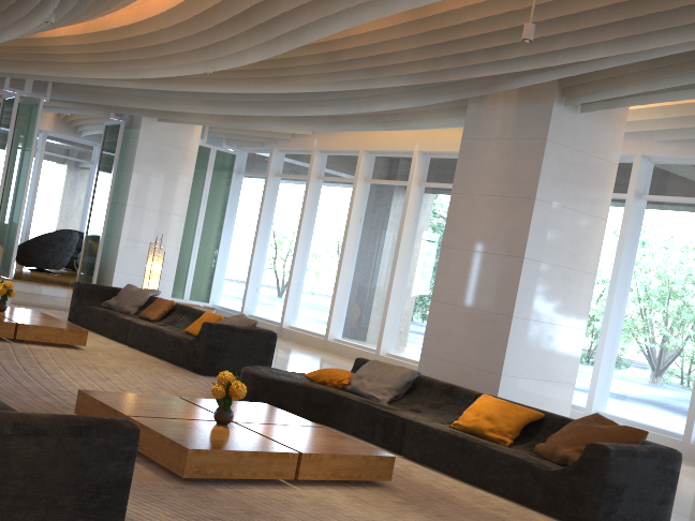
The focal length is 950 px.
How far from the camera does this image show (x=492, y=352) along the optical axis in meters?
10.1

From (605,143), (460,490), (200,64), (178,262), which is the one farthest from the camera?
(178,262)

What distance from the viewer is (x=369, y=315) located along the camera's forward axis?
15.8 metres

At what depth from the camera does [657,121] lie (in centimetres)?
1154

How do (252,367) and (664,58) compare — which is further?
(252,367)

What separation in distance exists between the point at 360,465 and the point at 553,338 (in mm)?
4767

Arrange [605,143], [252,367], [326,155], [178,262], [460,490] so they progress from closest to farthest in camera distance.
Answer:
[460,490] → [252,367] → [605,143] → [326,155] → [178,262]

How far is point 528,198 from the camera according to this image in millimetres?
10030

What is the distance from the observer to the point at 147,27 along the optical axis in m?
11.8

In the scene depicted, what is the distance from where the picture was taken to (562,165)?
10.2 m

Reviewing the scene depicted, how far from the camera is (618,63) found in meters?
8.07

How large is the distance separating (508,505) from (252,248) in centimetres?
1245

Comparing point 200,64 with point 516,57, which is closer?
point 516,57

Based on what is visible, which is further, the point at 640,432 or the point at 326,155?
the point at 326,155

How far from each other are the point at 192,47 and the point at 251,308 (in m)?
7.87

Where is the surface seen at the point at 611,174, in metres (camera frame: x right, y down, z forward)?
(2.94, -0.96, 10.69)

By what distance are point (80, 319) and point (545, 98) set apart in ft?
21.9

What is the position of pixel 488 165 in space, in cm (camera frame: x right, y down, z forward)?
(155, -104, 1055)

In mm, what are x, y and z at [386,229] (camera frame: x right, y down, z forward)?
(646, -502, 15799)

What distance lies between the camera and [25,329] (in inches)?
391

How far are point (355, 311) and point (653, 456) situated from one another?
9.87 metres

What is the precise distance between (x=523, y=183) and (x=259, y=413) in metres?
4.42

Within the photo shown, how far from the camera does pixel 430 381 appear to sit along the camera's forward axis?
846 cm
